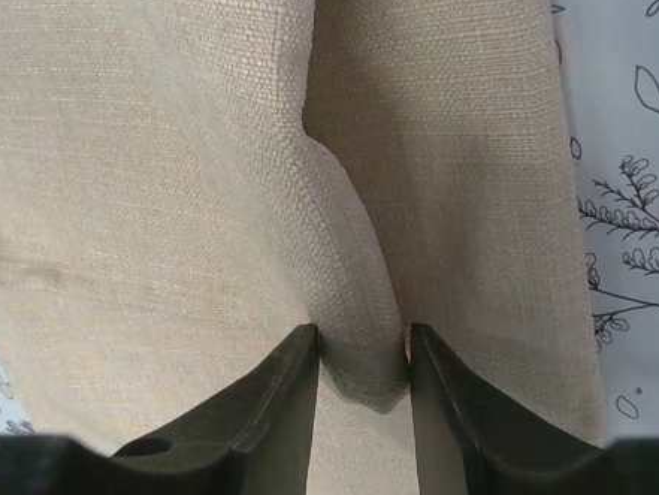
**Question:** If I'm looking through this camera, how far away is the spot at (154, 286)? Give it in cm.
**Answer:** Roughly 19.7 cm.

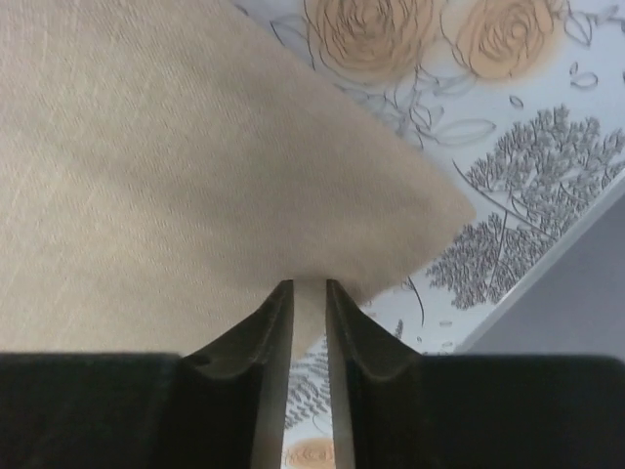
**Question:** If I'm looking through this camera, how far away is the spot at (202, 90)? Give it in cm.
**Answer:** Roughly 11.6 cm.

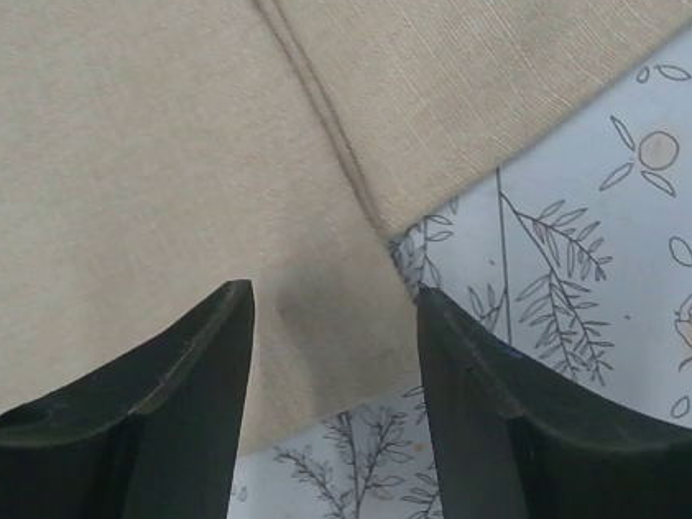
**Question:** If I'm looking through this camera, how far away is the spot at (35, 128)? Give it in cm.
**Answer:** Roughly 17.9 cm.

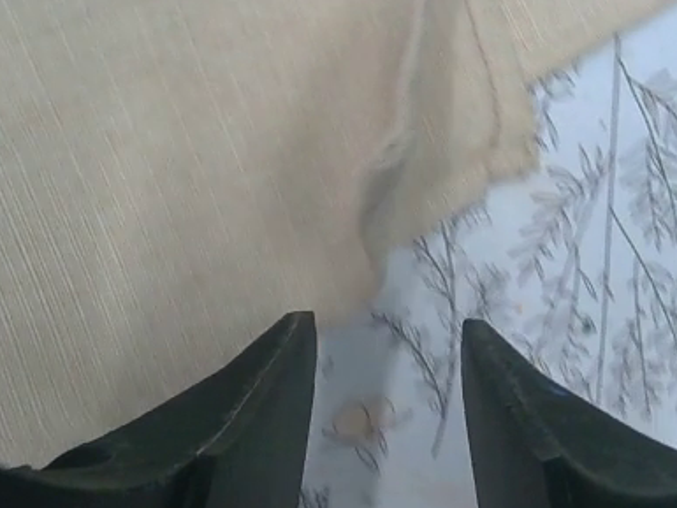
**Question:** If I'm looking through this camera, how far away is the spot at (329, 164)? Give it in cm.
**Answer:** Roughly 17.0 cm.

